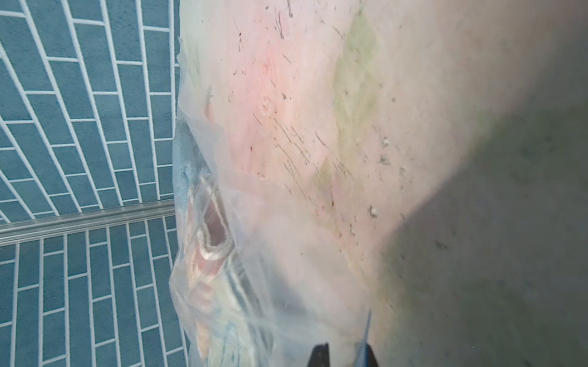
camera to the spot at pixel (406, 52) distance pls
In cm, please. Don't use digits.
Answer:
Nine centimetres.
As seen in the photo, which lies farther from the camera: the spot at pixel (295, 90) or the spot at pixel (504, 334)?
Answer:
The spot at pixel (295, 90).
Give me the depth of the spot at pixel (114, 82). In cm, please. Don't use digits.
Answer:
Fifty-eight centimetres.
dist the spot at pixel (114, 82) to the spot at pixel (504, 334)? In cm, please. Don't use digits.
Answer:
Sixty-six centimetres.
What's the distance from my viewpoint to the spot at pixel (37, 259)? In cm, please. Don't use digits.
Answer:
Seventy-six centimetres.
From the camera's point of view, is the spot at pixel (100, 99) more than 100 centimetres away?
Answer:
Nope.
